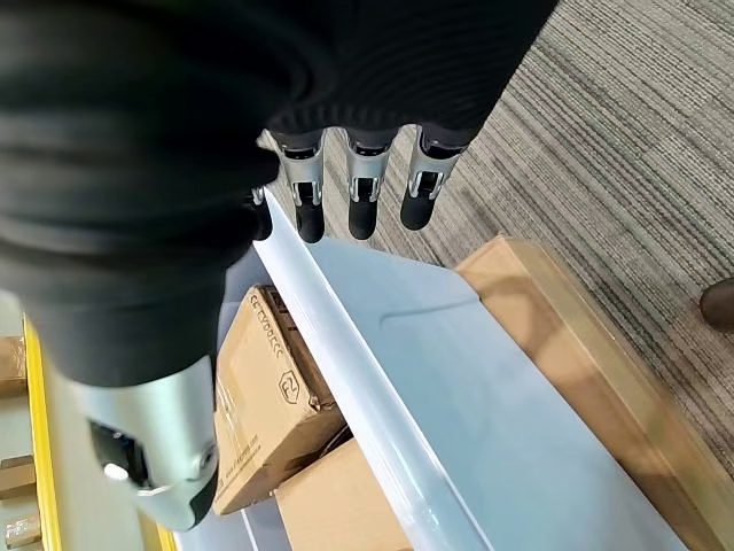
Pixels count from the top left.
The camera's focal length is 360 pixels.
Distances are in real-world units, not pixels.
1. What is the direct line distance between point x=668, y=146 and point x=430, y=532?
57.7 cm.
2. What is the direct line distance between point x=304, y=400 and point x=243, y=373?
9.5 cm.
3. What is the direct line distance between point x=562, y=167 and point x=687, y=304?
24.5 cm.
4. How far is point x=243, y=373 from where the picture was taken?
33.6 cm.
